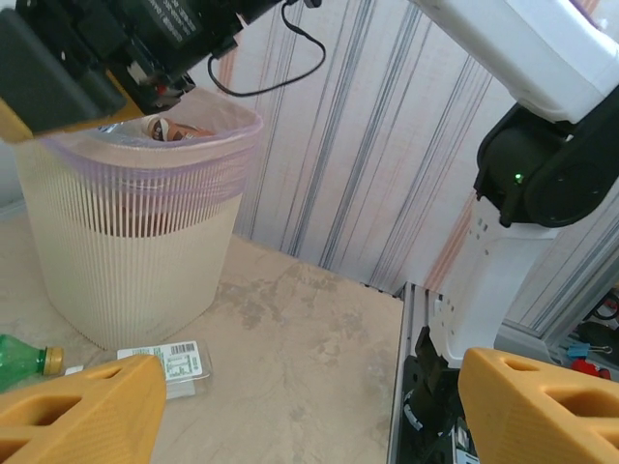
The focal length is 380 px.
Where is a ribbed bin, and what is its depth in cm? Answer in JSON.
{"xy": [132, 222], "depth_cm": 37.3}
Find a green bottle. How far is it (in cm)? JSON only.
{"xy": [22, 360], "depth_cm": 41.1}
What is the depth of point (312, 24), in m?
0.637
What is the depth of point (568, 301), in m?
0.717
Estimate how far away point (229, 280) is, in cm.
66.1
